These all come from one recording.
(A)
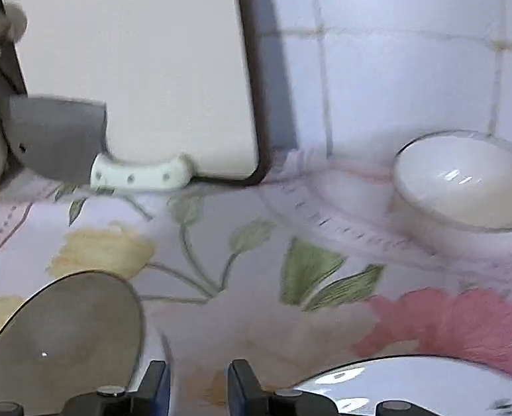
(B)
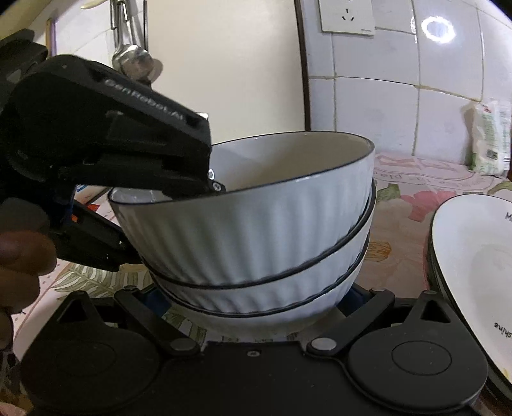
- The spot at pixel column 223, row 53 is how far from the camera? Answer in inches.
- 11.9 inches.
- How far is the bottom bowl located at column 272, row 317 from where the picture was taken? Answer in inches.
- 3.3 inches.
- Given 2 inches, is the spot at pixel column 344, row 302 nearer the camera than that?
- No.
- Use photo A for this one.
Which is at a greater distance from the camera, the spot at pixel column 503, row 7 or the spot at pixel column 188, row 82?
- The spot at pixel column 188, row 82.
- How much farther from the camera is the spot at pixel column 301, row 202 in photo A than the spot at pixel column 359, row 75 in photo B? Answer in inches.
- 4.6 inches.
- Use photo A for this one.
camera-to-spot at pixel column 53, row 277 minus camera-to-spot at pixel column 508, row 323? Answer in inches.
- 3.8 inches.
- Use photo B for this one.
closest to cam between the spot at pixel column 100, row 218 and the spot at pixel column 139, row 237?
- The spot at pixel column 139, row 237.
